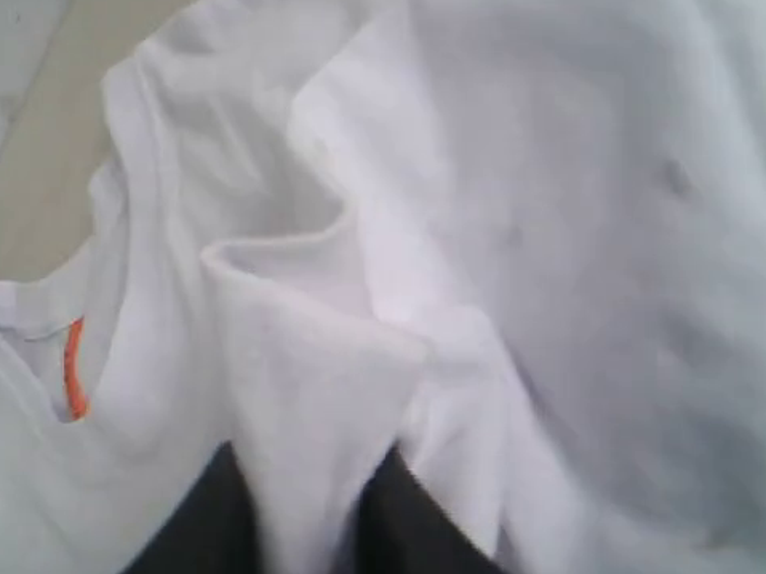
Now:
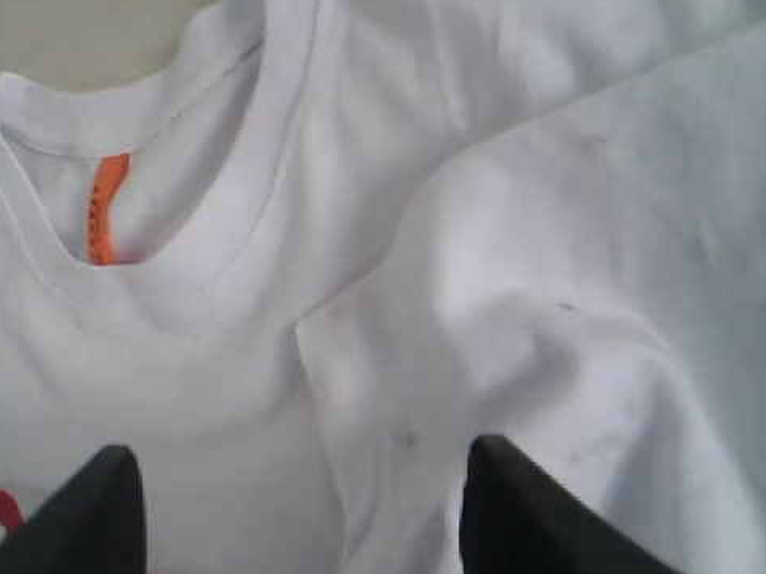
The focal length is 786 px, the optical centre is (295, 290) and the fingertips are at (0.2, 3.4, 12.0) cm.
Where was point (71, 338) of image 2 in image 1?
[74, 497]
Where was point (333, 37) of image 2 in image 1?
[169, 155]
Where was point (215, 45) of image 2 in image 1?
[108, 198]
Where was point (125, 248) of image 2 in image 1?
[91, 396]
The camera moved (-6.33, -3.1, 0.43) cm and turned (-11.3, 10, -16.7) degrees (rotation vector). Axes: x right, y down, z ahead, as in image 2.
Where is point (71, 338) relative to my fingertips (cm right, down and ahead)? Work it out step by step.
In image 1: (74, 497)
Lens distortion: small
Corrected for the turn = (74, 497) rotated by (11.3, -10, 16.7) degrees = (-106, 253)
Disparity in x = -106 − 71 = -177 px
Pixels from centre = -106 − 295 = -401 px
Depth = (focal length × move right − pixels from centre × move ahead) / disparity = (786 × (-6.33) − (-401) × 0.43) / (-177) = (-4975.38 − (-172.43)) / (-177) = -4802.95 / (-177) = 27.1 cm
Right of the camera = (x − centre x) × depth / focal length = (71 − 295) × 27.1 / 786 = -7.7 cm
Down from the camera = (y − centre y) × depth / focal length = (338 − 290) × 27.1 / 786 = 1.7 cm
Offset = (right, down, depth) − fingertips = (-7.7, 1.7, 27.1) − (0.2, 3.4, 12.0) = (-7.9, -1.7, 15.1) cm
Would the fingertips close on that exact spot? no
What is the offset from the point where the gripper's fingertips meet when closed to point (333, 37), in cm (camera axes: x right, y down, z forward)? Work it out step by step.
In image 1: (169, 155)
Lens distortion: small
Corrected for the turn = (169, 155) rotated by (11.3, -10, 16.7) degrees = (86, -76)
Disparity in x = 86 − 333 = -247 px
Pixels from centre = 86 − 295 = -209 px
Depth = (focal length × move right − pixels from centre × move ahead) / disparity = (786 × (-6.33) − (-209) × 0.43) / (-247) = (-4975.38 − (-89.87)) / (-247) = -4885.51 / (-247) = 19.8 cm
Right of the camera = (x − centre x) × depth / focal length = (333 − 295) × 19.8 / 786 = 1.0 cm
Down from the camera = (y − centre y) × depth / focal length = (37 − 290) × 19.8 / 786 = -6.4 cm
Offset = (right, down, depth) − fingertips = (1.0, -6.4, 19.8) − (0.2, 3.4, 12.0) = (0.8, -9.8, 7.8) cm
Would the fingertips close on that exact spot? no
